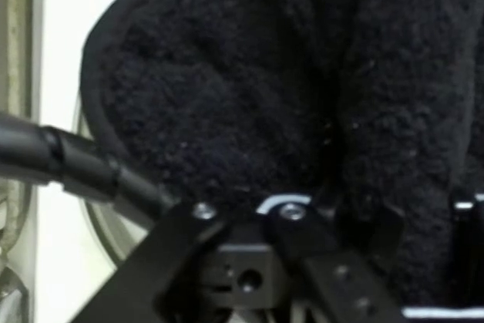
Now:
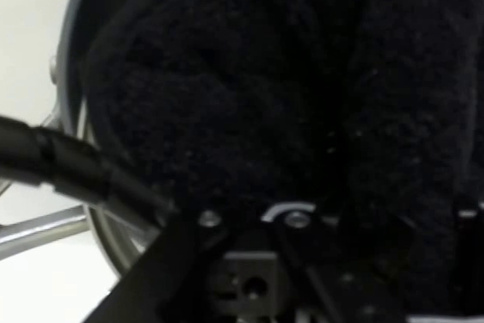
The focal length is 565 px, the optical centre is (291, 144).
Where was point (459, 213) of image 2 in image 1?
moved
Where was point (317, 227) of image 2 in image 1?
moved
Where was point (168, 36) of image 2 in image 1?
moved
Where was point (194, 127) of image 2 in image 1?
moved
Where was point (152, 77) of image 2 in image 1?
moved
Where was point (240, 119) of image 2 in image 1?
moved
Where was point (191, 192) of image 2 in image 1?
moved
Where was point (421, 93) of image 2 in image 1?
moved
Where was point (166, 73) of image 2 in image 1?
moved
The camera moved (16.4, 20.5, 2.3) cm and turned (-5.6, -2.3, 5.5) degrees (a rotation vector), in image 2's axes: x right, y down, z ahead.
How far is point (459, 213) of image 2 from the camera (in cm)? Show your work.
Same point in image 1: it moved, so can't triangulate
Depth: about 13.4 cm
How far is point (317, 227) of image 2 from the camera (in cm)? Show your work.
Same point in image 1: it moved, so can't triangulate
Depth: about 12.9 cm
